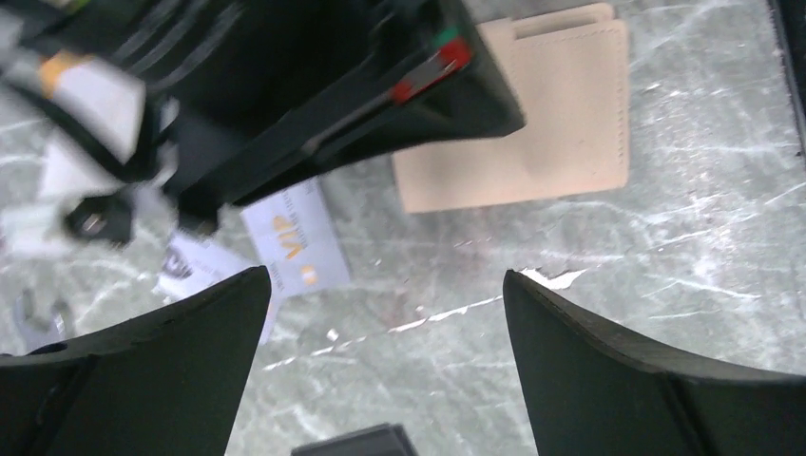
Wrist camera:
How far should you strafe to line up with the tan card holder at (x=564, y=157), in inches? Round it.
Close to 3in to the right.
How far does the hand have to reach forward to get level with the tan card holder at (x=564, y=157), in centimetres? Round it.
That'd be 6cm.
